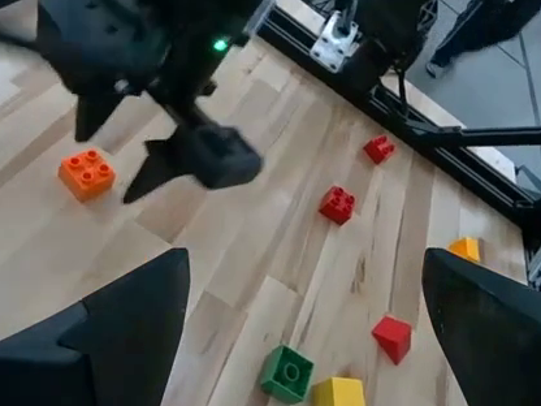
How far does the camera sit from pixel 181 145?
0.812ft

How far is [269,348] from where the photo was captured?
1.182ft

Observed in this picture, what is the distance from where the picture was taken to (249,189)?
44.5cm

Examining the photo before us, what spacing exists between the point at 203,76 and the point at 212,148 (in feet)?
0.182

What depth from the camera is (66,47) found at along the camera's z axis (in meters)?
0.207

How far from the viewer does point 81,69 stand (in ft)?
0.695

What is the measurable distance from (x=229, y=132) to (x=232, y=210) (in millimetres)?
162

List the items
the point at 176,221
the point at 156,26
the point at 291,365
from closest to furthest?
the point at 156,26, the point at 291,365, the point at 176,221

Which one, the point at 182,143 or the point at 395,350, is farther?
the point at 395,350

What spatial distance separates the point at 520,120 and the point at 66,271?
3.743 m

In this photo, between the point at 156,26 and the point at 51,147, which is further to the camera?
the point at 51,147

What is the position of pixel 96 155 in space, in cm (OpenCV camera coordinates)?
(-14.8, -4.1, 35.8)

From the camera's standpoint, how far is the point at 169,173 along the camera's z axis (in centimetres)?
29.0

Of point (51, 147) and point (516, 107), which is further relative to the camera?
point (516, 107)

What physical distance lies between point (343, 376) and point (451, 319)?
316 mm

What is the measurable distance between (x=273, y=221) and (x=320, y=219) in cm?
6.2

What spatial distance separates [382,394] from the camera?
0.387 meters

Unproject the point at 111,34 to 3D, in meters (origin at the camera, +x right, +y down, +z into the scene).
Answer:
(-0.082, -0.087, 0.215)

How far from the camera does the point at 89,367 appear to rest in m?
0.058

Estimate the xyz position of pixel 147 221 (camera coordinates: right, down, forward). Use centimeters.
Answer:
(-10.7, 1.6, 36.9)

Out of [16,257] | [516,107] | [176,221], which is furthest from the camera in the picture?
[516,107]

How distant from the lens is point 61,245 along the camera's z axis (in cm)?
32.4

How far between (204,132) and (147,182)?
7.3 centimetres
